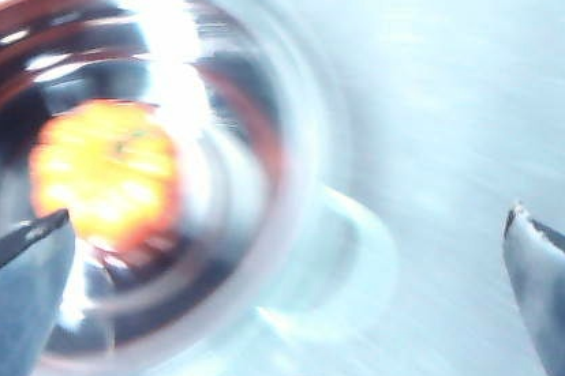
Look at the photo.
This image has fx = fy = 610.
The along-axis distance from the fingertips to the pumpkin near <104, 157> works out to 16 cm.
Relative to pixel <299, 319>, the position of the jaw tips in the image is higher.
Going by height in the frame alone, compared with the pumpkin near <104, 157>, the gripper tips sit lower.
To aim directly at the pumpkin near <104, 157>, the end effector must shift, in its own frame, down.
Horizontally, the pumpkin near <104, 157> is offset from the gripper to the left.
